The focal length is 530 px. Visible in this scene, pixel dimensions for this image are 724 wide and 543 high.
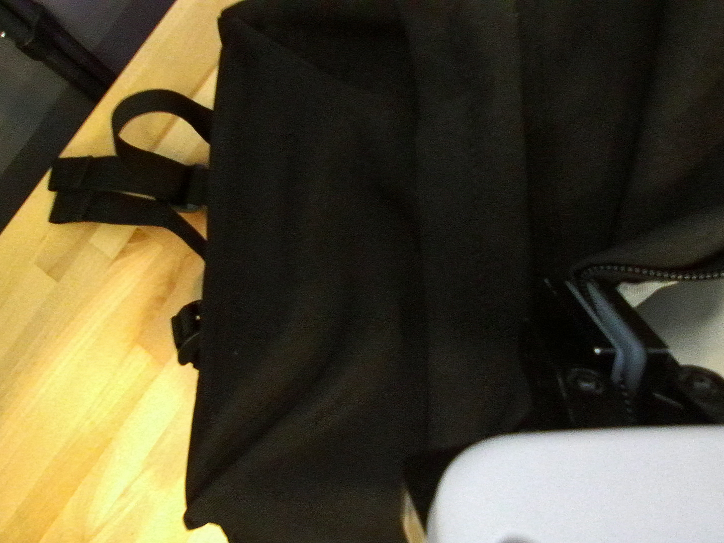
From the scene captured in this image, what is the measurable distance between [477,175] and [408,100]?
0.06 metres

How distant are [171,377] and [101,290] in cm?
8.9

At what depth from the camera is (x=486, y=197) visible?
0.19 m

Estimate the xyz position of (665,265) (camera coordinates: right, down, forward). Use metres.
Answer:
(0.077, -0.002, 0.133)

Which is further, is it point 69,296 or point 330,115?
point 69,296

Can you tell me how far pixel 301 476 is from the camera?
0.666 feet

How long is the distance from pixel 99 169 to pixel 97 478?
0.21 meters

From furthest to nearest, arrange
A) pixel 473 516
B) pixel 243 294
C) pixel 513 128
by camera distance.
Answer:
1. pixel 243 294
2. pixel 513 128
3. pixel 473 516

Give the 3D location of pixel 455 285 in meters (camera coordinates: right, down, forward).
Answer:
(0.034, 0.005, 0.190)

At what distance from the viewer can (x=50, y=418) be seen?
0.37 metres

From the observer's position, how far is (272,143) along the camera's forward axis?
0.848 ft

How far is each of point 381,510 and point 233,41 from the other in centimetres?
23.9

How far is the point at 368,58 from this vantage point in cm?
24.9

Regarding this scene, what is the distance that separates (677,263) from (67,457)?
0.39 metres

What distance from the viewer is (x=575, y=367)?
0.392 ft

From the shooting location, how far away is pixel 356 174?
24.0cm

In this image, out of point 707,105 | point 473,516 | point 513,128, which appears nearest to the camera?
point 473,516

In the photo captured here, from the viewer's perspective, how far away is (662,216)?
166mm

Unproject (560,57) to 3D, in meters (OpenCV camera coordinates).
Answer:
(0.075, -0.081, 0.199)

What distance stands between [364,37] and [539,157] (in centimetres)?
10.9

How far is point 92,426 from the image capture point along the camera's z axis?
36.4 cm

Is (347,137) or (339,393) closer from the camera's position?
(339,393)

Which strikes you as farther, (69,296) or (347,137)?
(69,296)
